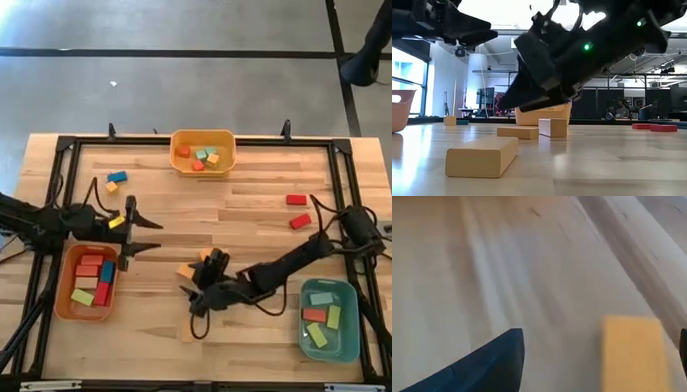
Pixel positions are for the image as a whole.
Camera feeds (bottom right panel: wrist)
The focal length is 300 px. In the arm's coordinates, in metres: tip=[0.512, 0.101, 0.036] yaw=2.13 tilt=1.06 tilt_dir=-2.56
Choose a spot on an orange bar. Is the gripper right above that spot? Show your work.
Orange bar: pixel (635, 384)
Where the gripper would land: (604, 371)
Gap right in the picture ≈ 0.012 m
Gap up in the picture ≈ -0.005 m
Picture right, in the arm's axes = (cos(yaw), sin(yaw)) = (cos(2.13), sin(2.13)) = (-0.531, 0.848)
Picture up, in the arm's axes = (-sin(yaw), cos(yaw)) = (-0.848, -0.531)
Move = gap right × picture right + gap up × picture up = 0.012 × (-0.531, 0.848) + (-0.005) × (-0.848, -0.531) = (-0.002, 0.013) m
Goal = tip + move = (0.512, 0.101) + (-0.002, 0.013) = (0.510, 0.114) m
Length of the move = √((-0.002)² + 0.013²) = 0.013 m
Lined up (within 0.02 m)? 0.013 < 0.02, so yes
